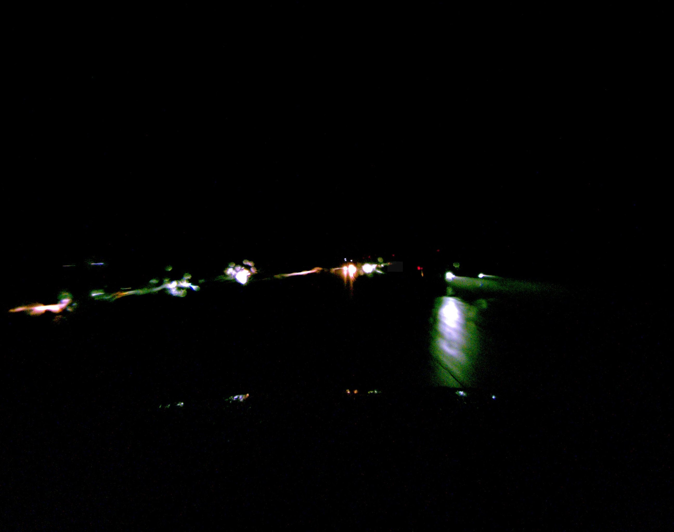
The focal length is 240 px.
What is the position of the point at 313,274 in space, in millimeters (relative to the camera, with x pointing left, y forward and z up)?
(4379, 41833, -1001)

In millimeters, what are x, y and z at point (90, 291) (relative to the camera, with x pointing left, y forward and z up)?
(19203, 18335, -1732)

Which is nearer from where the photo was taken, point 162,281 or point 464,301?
point 464,301

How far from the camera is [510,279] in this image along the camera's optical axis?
14.5m

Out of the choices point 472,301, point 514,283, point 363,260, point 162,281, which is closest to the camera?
point 363,260

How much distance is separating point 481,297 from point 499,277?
5.47 m

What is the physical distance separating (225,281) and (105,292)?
1232cm

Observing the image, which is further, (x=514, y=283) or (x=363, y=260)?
(x=514, y=283)

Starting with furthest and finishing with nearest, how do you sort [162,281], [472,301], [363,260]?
[162,281]
[472,301]
[363,260]

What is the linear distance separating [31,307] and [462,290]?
22713 mm

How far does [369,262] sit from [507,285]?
14695 mm

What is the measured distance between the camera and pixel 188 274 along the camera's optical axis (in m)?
34.3

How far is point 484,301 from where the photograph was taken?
10514 mm

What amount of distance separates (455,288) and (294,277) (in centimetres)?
1905

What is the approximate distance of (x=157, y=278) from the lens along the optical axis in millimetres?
26209

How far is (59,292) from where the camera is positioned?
27.7m

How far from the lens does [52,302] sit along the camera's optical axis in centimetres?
1184

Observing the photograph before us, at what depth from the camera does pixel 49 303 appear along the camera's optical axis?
11.8 meters

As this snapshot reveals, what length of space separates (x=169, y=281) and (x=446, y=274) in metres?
30.6

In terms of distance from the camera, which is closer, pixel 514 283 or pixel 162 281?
pixel 514 283

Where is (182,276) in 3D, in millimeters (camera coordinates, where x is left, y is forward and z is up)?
(21173, 32181, -1027)

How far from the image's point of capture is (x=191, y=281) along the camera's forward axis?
2775cm

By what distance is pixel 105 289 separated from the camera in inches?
742
